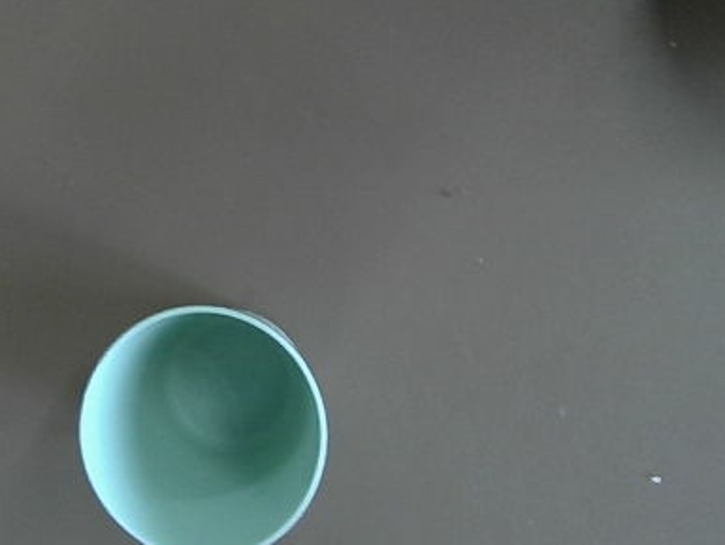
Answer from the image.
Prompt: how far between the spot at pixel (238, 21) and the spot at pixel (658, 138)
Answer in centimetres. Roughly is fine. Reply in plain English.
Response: The distance is about 17 cm.

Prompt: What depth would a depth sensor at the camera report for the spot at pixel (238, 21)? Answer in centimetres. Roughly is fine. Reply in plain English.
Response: It's 34 cm away.

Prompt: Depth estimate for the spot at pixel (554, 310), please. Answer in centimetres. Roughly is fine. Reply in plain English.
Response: The depth is 35 cm.

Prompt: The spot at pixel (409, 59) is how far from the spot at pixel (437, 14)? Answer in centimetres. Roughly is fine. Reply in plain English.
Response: About 2 cm.

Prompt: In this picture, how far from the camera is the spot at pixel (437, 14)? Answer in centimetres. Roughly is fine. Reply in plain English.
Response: It's about 34 cm away.

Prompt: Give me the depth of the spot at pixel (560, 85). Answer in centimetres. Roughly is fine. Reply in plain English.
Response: I'd say 34 cm.

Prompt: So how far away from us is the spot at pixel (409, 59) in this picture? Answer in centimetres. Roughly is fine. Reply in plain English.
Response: It's about 34 cm away.

